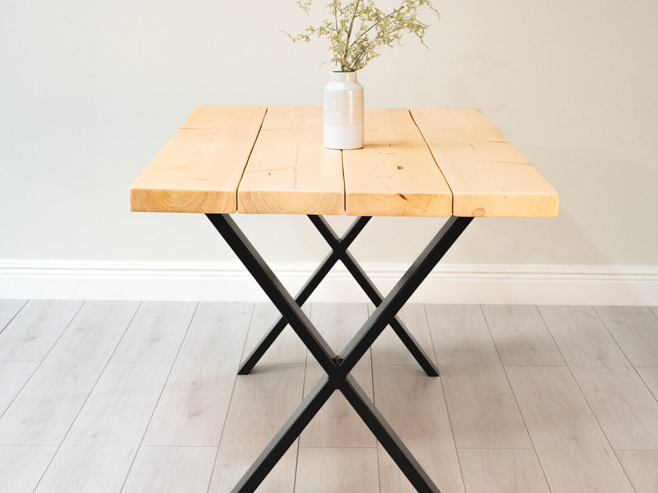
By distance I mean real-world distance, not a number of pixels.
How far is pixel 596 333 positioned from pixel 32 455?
1876 mm

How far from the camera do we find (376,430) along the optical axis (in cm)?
161

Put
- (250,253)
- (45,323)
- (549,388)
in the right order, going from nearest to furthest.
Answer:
(250,253), (549,388), (45,323)

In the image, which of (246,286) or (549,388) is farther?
(246,286)

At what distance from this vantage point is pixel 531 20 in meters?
2.61

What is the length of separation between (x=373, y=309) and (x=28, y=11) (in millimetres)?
1637

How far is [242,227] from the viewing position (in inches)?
112

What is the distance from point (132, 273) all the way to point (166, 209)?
1.52m

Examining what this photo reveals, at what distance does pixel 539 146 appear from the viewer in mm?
2741

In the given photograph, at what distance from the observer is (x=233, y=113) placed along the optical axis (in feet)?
7.02

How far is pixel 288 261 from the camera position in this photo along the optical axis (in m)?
2.89

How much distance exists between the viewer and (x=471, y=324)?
8.95 ft

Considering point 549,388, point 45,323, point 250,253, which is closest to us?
point 250,253

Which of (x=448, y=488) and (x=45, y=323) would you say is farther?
(x=45, y=323)

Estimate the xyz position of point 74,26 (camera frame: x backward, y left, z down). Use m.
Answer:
(-2.65, 0.89, -0.77)

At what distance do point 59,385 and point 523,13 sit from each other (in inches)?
77.3

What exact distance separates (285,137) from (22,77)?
134 centimetres

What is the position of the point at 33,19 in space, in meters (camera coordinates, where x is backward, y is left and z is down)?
(-2.65, 1.03, -0.79)

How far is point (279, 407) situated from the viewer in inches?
85.9

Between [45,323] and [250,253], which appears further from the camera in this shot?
[45,323]

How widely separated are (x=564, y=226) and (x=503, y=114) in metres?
0.50

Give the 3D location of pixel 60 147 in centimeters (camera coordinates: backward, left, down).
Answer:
(-278, 98, -36)

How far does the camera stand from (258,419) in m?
2.11
